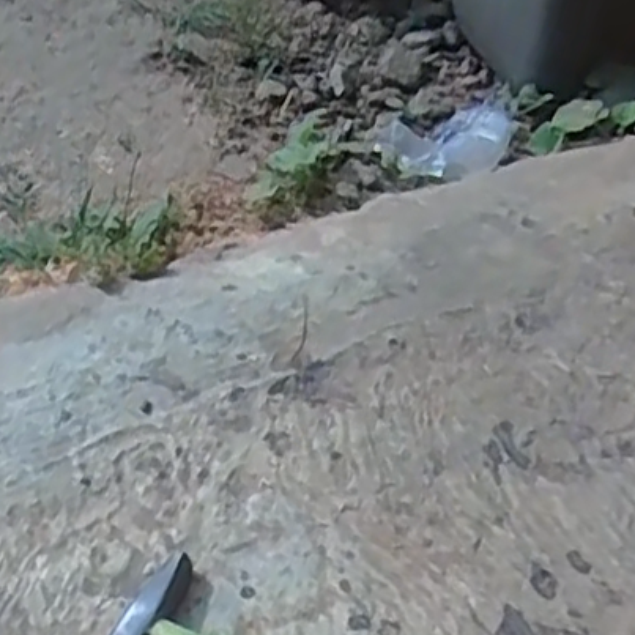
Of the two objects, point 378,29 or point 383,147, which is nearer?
point 383,147

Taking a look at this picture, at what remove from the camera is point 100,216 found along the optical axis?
942 millimetres

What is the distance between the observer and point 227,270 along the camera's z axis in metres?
0.812

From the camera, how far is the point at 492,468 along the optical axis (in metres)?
0.676

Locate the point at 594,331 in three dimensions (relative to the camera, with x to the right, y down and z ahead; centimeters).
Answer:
(22.0, 1.1, 76.6)

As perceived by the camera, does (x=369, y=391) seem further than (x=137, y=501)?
Yes

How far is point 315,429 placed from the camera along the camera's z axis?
2.247 feet

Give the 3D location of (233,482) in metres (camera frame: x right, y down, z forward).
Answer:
(-0.057, 0.111, 0.651)

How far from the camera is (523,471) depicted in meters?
0.676

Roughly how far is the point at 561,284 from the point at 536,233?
55 millimetres

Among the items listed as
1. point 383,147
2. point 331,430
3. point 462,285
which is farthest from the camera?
point 383,147

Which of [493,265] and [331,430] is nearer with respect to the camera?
[331,430]

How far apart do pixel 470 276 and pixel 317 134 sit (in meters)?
0.389

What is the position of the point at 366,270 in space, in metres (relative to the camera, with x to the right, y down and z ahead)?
(0.041, -0.040, 0.793)

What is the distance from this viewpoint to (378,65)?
121.6 centimetres

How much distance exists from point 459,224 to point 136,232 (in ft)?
1.001

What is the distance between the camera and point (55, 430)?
0.668 meters

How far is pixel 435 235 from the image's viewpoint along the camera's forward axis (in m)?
0.829

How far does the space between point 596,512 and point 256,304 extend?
29.2 centimetres

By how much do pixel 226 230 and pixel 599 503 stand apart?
460 mm

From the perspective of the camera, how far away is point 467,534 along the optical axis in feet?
2.099

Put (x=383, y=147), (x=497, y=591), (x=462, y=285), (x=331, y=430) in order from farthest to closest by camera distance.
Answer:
(x=383, y=147), (x=462, y=285), (x=331, y=430), (x=497, y=591)

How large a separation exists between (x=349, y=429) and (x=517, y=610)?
163mm
